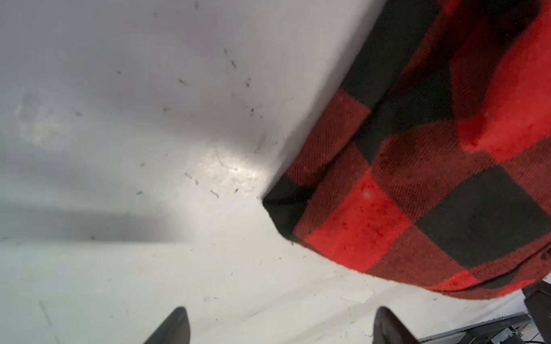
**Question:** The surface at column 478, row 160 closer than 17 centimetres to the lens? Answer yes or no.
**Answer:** Yes.

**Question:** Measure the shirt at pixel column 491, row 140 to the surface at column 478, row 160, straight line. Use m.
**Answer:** 0.012 metres.

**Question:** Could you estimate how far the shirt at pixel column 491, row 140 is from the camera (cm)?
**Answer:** 8.3 centimetres.

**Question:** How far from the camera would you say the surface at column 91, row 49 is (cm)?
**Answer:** 7.4 centimetres.

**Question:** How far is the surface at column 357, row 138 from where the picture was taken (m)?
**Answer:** 0.105 metres.

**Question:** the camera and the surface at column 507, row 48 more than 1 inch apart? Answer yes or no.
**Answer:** Yes.

